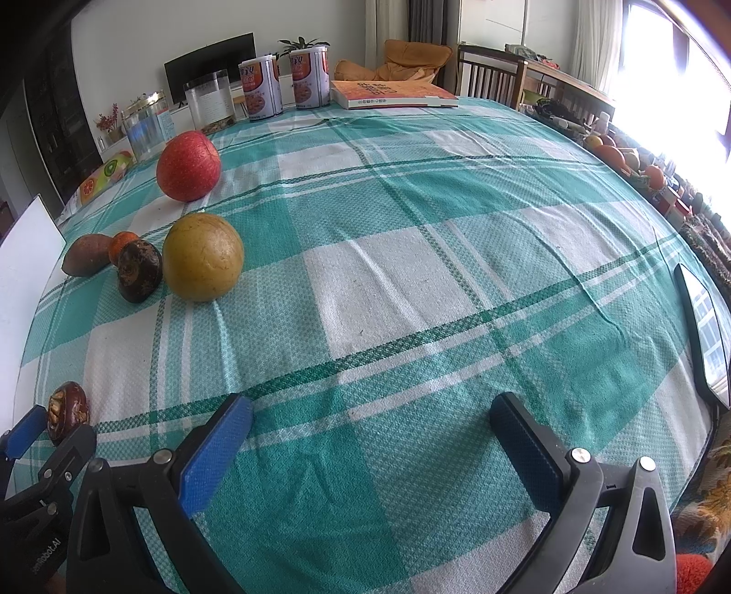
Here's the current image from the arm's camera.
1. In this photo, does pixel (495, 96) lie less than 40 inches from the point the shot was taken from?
nope
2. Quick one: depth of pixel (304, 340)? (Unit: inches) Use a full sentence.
In this image, the depth of pixel (304, 340) is roughly 5.1 inches.
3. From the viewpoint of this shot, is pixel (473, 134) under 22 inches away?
yep
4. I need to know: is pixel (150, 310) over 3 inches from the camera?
yep
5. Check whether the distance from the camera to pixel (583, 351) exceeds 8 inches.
nope
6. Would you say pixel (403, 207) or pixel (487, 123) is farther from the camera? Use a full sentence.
Between pixel (403, 207) and pixel (487, 123), the object deeper in the scene is pixel (487, 123).
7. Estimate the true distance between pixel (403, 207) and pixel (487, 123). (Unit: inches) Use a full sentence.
Between pixel (403, 207) and pixel (487, 123), the distance is 12.3 inches.
